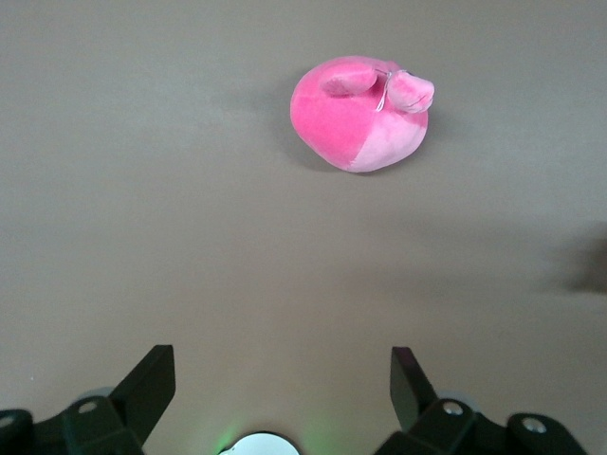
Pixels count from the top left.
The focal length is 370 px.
After a 15 cm push forward along its pointing axis, is the end effector still shy of the toy at 358,108?

Yes

The gripper should point straight at the toy at 358,108. How far must it move in each in-plane direction? In cm, please.

7.0 cm to the right, 17.9 cm up

